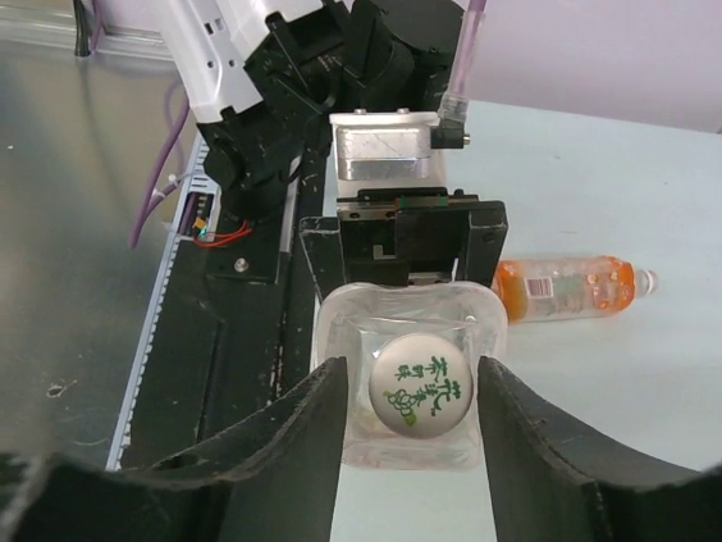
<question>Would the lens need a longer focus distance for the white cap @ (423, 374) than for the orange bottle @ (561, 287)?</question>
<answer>no</answer>
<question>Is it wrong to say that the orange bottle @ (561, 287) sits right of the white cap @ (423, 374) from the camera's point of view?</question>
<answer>no</answer>
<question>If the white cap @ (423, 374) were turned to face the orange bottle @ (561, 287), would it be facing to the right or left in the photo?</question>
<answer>right</answer>
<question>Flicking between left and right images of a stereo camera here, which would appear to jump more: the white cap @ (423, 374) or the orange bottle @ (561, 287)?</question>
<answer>the white cap</answer>
